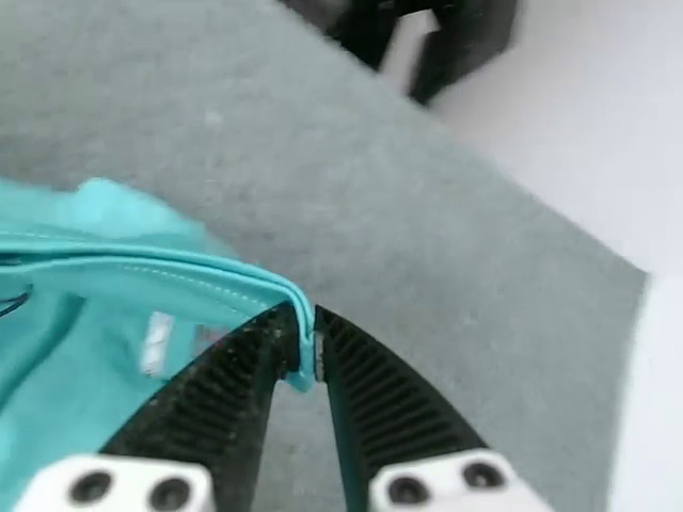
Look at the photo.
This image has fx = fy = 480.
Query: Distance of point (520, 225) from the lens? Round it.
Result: 44 cm
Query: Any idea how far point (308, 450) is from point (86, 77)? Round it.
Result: 28 cm
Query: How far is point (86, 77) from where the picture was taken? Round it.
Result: 31 cm
